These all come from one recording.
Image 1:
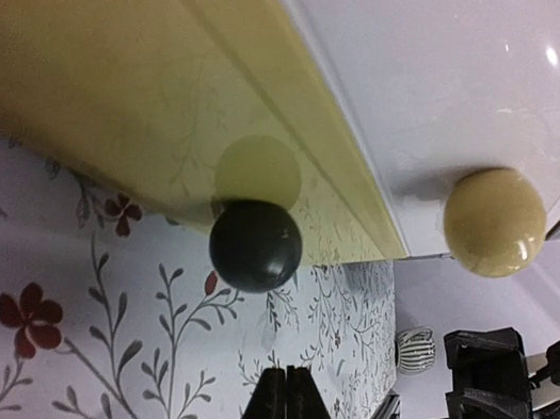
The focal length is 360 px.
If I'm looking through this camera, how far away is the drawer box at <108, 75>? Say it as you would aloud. five centimetres
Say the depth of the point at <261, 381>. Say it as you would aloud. eight centimetres
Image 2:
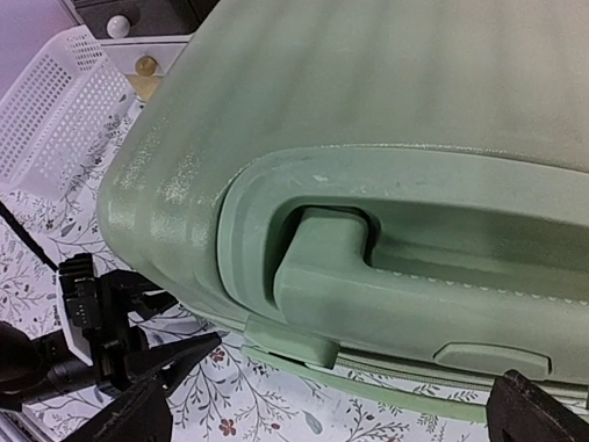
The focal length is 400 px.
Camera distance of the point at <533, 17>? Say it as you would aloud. sixteen centimetres
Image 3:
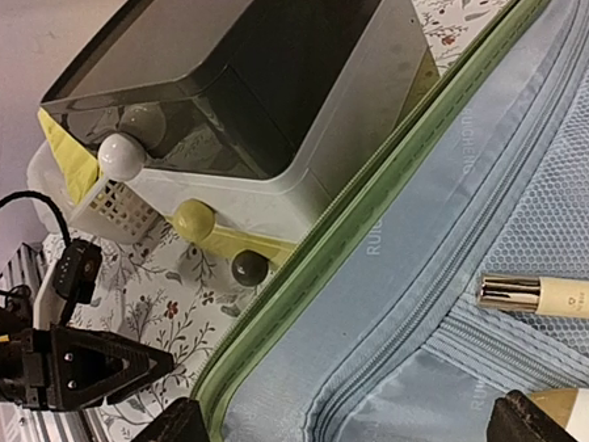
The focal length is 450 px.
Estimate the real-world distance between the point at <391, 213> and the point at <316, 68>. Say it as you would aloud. eight centimetres
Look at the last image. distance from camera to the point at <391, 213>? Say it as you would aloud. twenty-three centimetres
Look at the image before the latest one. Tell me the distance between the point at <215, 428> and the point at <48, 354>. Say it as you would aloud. seventeen centimetres
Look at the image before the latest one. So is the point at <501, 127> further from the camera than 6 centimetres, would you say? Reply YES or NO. YES
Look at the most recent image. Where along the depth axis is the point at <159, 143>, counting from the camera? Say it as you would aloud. twenty-four centimetres
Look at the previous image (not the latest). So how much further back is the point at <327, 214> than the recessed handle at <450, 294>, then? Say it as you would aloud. three centimetres
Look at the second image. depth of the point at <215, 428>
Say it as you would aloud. thirty-four centimetres
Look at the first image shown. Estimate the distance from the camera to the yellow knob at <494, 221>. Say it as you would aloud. eight centimetres
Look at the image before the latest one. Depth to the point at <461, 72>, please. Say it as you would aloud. fifteen centimetres
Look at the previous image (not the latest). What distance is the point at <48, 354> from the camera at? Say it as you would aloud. twenty-eight centimetres
